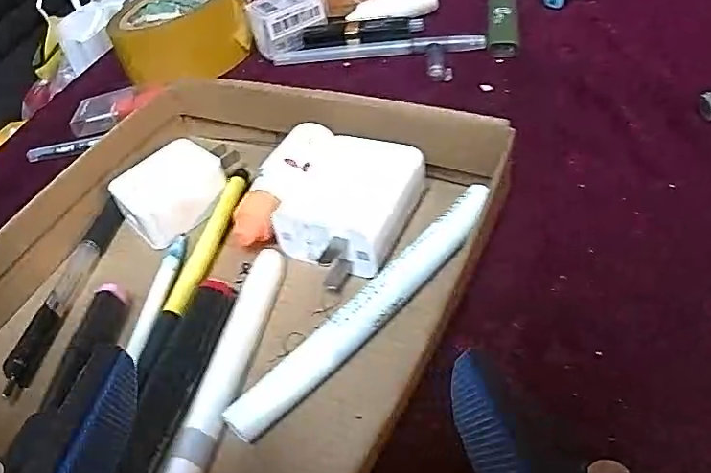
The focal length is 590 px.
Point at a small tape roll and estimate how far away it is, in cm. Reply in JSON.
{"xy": [186, 30], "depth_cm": 39.5}
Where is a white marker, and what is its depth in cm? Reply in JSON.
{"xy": [192, 453], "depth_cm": 18.6}
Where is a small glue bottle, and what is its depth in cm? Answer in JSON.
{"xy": [287, 168], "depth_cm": 27.0}
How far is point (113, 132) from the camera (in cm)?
32.0
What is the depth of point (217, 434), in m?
0.195
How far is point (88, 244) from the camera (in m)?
0.290
